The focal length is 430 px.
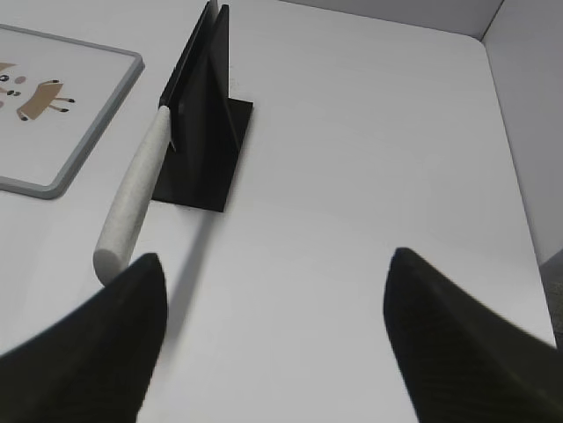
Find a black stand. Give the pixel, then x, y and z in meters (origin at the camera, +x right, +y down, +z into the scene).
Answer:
(204,120), at (-0.073, -0.069, 0.400)

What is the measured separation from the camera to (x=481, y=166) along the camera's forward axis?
493 millimetres

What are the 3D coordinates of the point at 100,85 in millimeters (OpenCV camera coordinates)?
(-207, -125, 493)

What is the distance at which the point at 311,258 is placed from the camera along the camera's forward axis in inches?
15.69

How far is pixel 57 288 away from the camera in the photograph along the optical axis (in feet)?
1.16

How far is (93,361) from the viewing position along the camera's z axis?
75 millimetres

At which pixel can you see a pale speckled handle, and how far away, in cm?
[132, 197], 27.4 cm

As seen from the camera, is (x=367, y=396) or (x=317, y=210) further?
(x=317, y=210)

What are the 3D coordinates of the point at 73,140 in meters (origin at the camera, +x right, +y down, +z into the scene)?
(-0.213, -0.055, 0.442)

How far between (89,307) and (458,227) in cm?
41.4

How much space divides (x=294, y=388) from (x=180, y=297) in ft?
0.38

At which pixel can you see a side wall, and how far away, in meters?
[528,106], 0.502 meters

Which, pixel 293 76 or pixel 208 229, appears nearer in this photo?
pixel 208 229

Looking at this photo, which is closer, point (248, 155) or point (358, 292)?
point (358, 292)

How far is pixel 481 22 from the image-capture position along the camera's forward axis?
0.65 m

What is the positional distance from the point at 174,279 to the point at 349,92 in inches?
12.56

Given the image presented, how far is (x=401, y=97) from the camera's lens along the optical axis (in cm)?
55.2

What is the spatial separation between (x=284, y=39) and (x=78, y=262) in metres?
0.39

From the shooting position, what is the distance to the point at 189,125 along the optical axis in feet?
1.15

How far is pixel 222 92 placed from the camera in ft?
1.33
